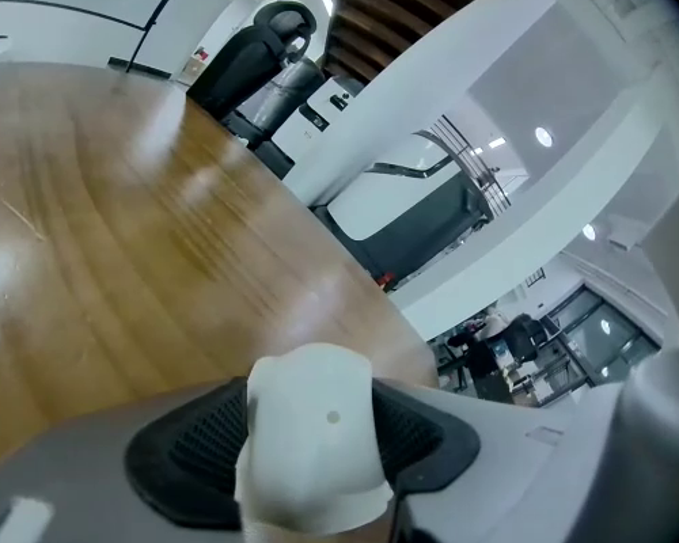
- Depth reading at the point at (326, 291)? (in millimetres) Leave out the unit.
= 259
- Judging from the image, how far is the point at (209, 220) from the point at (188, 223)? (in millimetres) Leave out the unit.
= 25
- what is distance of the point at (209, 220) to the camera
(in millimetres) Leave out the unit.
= 171
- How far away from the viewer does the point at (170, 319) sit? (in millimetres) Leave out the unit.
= 95
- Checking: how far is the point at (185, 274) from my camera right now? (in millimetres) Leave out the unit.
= 120
